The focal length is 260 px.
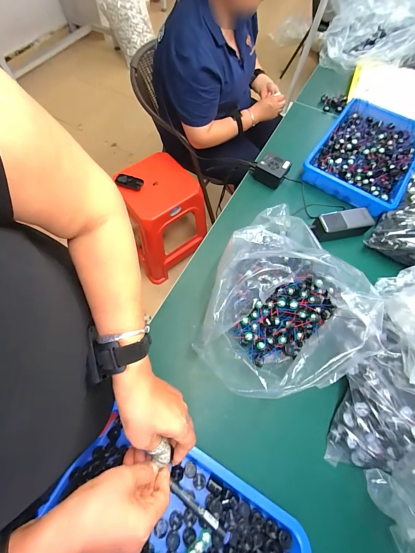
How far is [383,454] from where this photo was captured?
45.3cm

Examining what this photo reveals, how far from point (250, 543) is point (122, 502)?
0.281 m

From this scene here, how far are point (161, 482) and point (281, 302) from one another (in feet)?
1.037

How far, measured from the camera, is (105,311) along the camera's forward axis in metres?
0.297

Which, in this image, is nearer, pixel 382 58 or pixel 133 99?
pixel 382 58

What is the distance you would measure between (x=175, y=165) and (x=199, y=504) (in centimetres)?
107.7

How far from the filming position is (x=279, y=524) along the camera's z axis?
0.446 meters

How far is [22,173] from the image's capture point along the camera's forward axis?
172 millimetres

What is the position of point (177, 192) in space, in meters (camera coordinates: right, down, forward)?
(-0.127, -0.352, 1.047)

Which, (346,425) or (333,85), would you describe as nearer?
(346,425)

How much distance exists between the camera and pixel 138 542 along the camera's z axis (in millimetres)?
277

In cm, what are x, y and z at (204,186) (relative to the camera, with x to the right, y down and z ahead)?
(-1.9, -43.5, 120.2)

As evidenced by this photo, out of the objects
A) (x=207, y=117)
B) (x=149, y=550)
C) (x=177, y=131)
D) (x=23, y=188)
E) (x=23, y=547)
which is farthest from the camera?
(x=177, y=131)

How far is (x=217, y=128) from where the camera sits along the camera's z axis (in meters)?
0.936

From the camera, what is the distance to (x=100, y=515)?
0.275 m

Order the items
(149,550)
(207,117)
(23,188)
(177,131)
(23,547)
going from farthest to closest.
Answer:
(177,131)
(207,117)
(149,550)
(23,547)
(23,188)

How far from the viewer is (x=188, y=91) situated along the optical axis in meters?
0.813

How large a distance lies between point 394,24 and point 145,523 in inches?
64.52

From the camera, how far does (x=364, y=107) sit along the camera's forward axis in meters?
0.817

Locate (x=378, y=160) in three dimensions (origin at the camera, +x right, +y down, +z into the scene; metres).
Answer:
(0.470, -0.325, 0.723)

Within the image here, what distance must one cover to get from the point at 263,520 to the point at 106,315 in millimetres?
420

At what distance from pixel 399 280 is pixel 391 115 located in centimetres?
67.9

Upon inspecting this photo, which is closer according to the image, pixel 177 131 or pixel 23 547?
pixel 23 547
